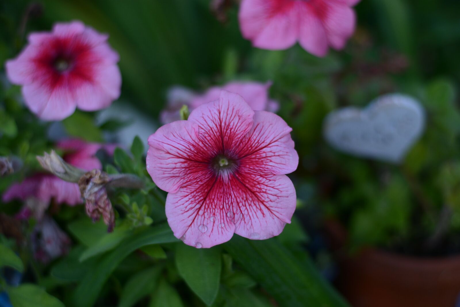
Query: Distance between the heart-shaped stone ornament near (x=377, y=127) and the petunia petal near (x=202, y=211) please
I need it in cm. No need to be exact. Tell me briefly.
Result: Around 17 cm.
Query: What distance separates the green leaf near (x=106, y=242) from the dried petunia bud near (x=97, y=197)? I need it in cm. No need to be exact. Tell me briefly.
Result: approx 4 cm
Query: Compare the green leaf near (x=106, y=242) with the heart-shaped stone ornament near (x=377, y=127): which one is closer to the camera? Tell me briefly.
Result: The green leaf, it seems.
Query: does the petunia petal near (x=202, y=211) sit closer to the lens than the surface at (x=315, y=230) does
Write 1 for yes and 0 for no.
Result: 1
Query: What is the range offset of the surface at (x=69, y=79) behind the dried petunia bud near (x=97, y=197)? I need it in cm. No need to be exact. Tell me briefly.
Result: Depth difference is 6 cm.
